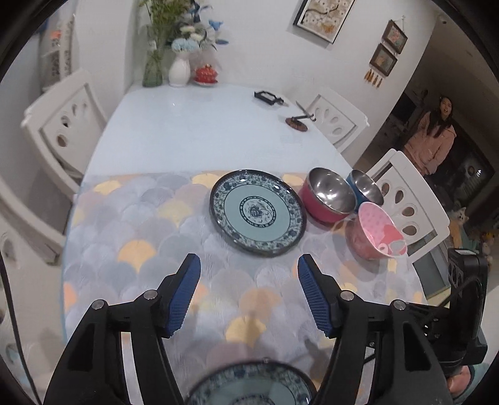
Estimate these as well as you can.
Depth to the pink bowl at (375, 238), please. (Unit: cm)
I'd estimate 38.0 cm.
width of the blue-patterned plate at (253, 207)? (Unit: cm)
It's about 17.3 cm across.
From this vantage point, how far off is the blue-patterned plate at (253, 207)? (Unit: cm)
Estimated at 34.3 cm.
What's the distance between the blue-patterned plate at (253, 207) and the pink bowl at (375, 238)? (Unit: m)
About 0.304 m apart.
